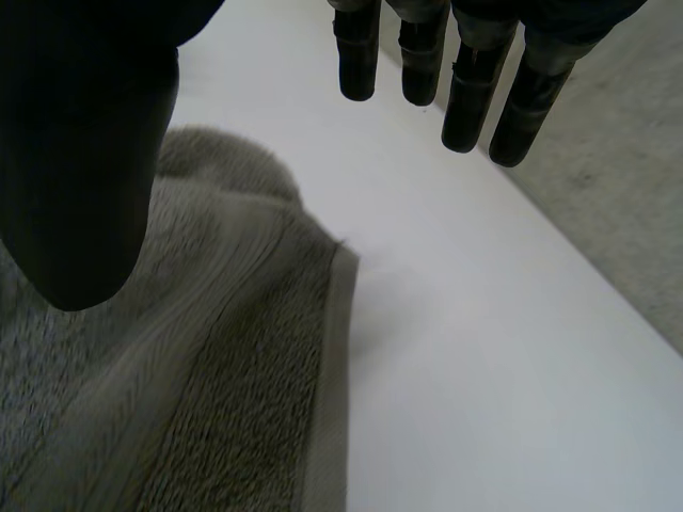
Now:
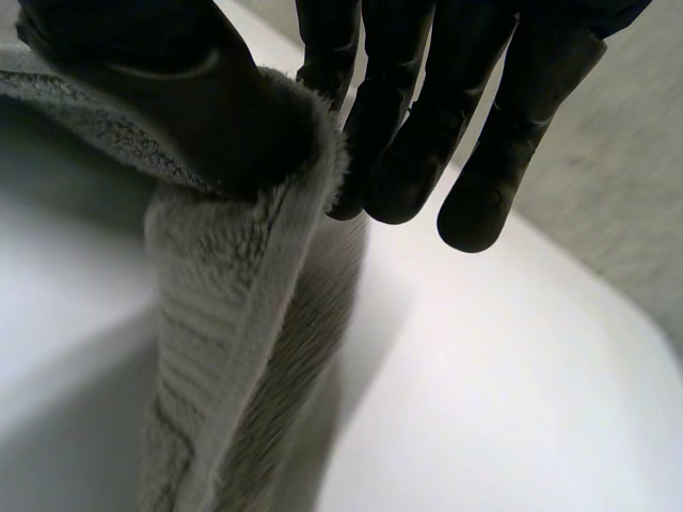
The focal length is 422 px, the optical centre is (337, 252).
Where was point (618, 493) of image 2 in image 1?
out of view
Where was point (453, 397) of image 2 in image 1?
out of view
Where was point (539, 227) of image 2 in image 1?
[668, 337]
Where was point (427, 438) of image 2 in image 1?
out of view
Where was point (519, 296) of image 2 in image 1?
[622, 434]
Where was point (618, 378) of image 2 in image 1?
out of view
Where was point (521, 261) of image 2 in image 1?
[634, 384]
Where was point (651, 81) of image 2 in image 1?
out of view
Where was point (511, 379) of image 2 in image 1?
out of view
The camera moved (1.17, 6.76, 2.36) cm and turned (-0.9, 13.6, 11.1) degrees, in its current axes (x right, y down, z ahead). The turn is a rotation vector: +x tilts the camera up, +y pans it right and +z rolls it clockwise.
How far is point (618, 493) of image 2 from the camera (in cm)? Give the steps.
In image 1: out of view, so can't triangulate
Estimated depth ~ 23.8 cm
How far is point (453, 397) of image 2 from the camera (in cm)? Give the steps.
In image 1: out of view, so can't triangulate
Estimated depth ~ 22.4 cm
